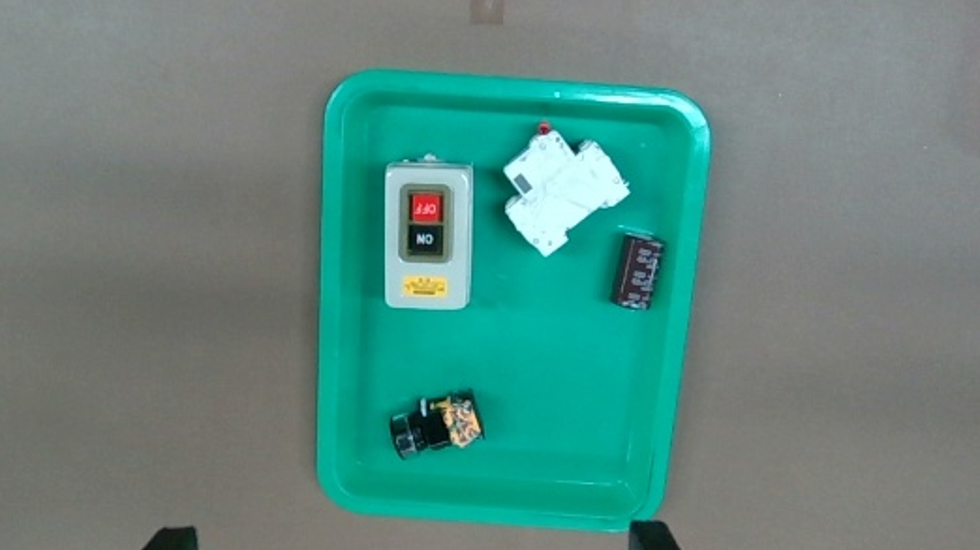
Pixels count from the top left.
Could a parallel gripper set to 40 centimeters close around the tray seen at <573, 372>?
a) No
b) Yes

b) Yes

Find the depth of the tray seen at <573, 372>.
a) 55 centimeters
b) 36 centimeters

a) 55 centimeters

